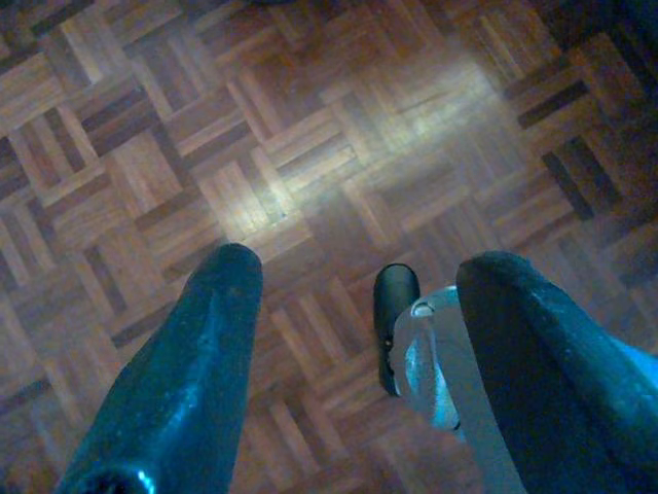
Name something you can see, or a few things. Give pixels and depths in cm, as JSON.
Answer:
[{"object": "parquet floor", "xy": [308, 133], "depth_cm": 68.9}]

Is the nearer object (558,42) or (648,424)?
(648,424)

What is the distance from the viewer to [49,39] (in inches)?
29.20

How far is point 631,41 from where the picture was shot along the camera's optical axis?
0.661 metres

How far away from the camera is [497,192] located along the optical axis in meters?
0.663

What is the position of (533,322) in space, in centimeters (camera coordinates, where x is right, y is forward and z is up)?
(3.5, 6.9, -1.3)

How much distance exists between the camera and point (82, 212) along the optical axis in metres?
0.718

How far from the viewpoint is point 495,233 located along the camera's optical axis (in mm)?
659

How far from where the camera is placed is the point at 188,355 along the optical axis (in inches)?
2.38

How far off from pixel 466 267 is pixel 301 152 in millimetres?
613

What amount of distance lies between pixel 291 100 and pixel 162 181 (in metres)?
0.258

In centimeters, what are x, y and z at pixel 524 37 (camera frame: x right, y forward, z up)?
(32.6, 67.5, 34.2)

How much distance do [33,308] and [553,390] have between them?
33.64 inches

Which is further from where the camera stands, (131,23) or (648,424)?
(131,23)

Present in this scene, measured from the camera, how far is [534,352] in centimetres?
6.8

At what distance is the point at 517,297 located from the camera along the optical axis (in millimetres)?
75

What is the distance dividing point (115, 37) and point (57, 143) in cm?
21.4
